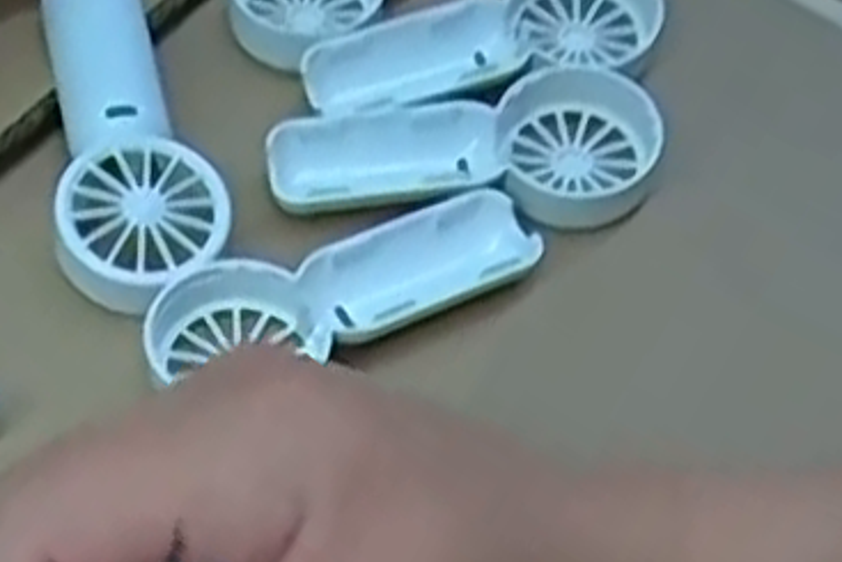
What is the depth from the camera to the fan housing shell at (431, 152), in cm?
41.1
